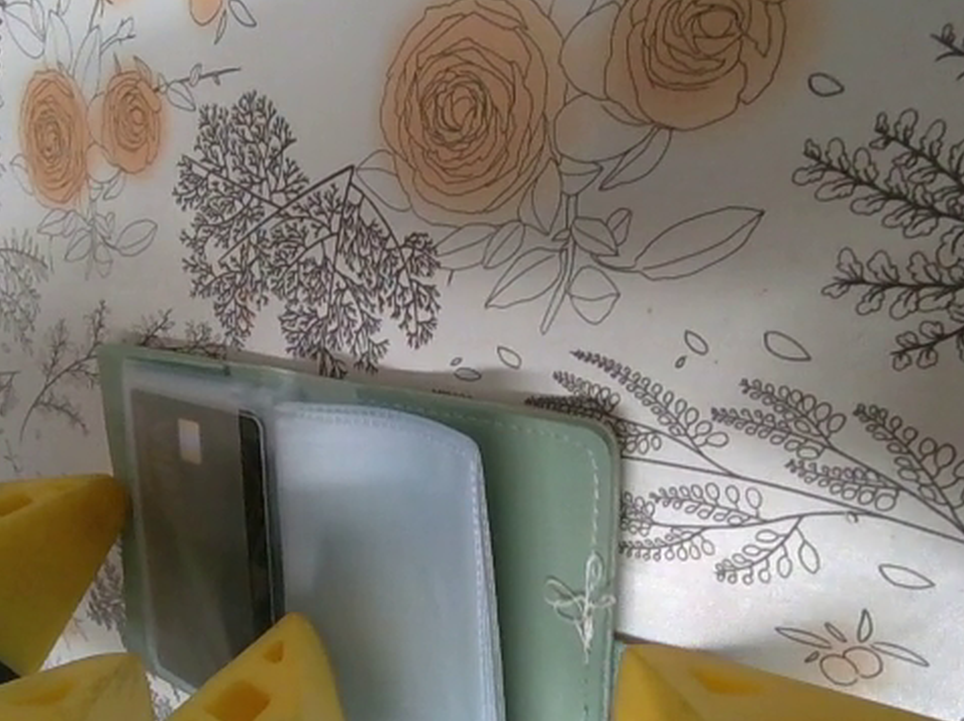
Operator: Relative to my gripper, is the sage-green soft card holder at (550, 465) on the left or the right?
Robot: Right, I think.
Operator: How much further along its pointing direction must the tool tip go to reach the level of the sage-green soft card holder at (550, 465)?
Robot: The sage-green soft card holder at (550, 465) is 5.6 centimetres ahead.
